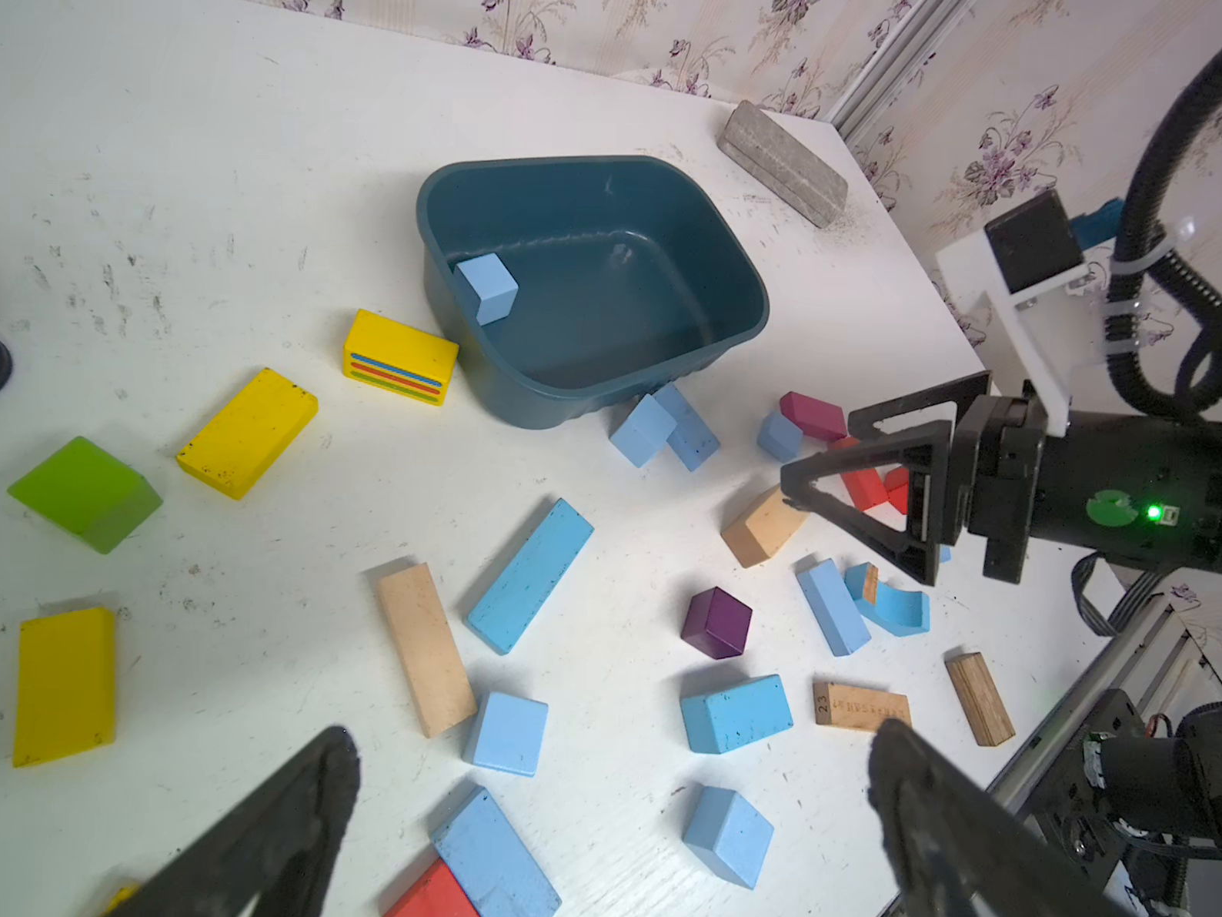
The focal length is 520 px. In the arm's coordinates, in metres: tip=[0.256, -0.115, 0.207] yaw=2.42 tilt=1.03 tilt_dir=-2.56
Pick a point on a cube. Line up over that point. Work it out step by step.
Cube: at (79, 489)
Going straight down, the gripper lands at: (462, 756)
Offset right in the image ≈ -0.169 m
Offset up in the image ≈ 0.089 m
Image right, in the arm's axes = (cos(yaw), sin(yaw)) = (cos(2.42), sin(2.42)) = (-0.751, 0.661)
Image up, in the arm's axes = (-sin(yaw), cos(yaw)) = (-0.661, -0.751)
Move = offset right × image right + offset up × image up = -0.169 × (-0.751, 0.661) + 0.089 × (-0.661, -0.751) = (0.068, -0.179) m
Goal = tip + move = (0.256, -0.115) + (0.068, -0.179) = (0.324, -0.294) m
Length of the move = √(0.068² + (-0.179)²) = 0.191 m
Lined up already (within 0.02 m)? 0.191 ≥ 0.02, so no
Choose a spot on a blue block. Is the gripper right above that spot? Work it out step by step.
Blue block: at (510, 604)
Going straight down, the gripper lands at: (462, 756)
Offset right in the image ≈ 0.015 m
Offset up in the image ≈ 0.068 m
Image right, in the arm's axes = (cos(yaw), sin(yaw)) = (cos(2.42), sin(2.42)) = (-0.751, 0.661)
Image up, in the arm's axes = (-sin(yaw), cos(yaw)) = (-0.661, -0.751)
Move = offset right × image right + offset up × image up = 0.015 × (-0.751, 0.661) + 0.068 × (-0.661, -0.751) = (-0.056, -0.041) m
Goal = tip + move = (0.256, -0.115) + (-0.056, -0.041) = (0.200, -0.156) m
Length of the move = √((-0.056)² + (-0.041)²) = 0.069 m
Lined up (within 0.02 m)? 0.069 ≥ 0.02, so no
